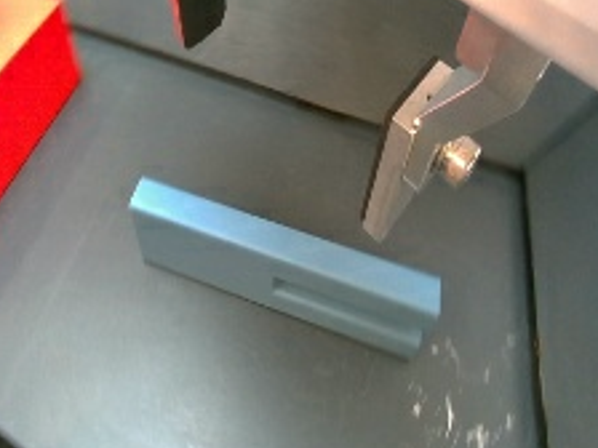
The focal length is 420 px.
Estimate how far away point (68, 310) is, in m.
0.219
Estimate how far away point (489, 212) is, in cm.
26.1
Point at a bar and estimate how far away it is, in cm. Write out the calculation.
Pixel: (284, 262)
Endpoints: (135, 219), (433, 322)
Span in pixels = sqrt((433 - 135)^2 + (322 - 219)^2) = 315 px
Physical span ≈ 14.6 cm
Distance = focal length * physical span / span in pixels = 420 * 14.6 / 315 = 19.5 cm
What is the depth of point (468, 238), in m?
0.251
